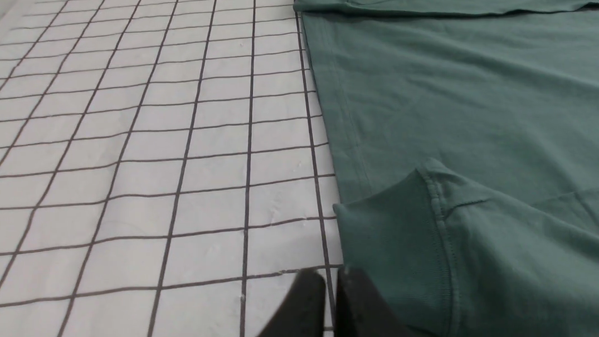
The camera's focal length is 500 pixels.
Which one is deeper in the image, point (207,310) or point (181,154)?

Point (181,154)

Depth comparison between point (15,306) and point (89,88): which is farther?

Point (89,88)

Compared with point (458,86), is point (588,281) farther from the camera?

No

Compute the depth of point (572,133) in camera coordinates. No need to be exact.

Approximately 36 centimetres

distance from point (181,154) to point (207,310)? No need to be exact.

Approximately 15 centimetres

